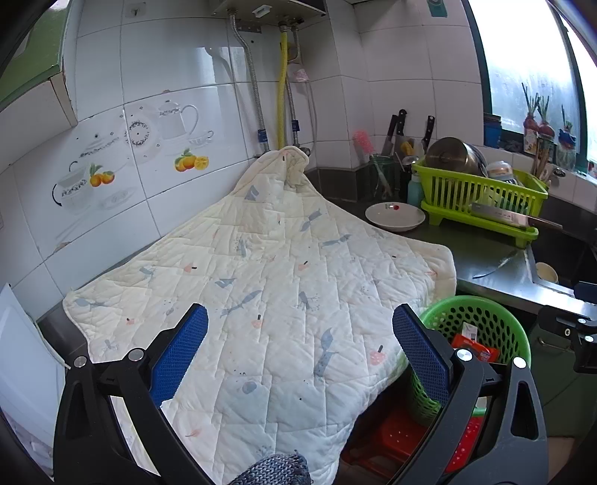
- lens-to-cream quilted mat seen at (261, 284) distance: 489 mm
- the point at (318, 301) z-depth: 420 mm
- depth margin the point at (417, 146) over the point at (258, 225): 189 mm
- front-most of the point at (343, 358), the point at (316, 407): the point at (316, 407)
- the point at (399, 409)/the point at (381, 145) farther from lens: the point at (381, 145)
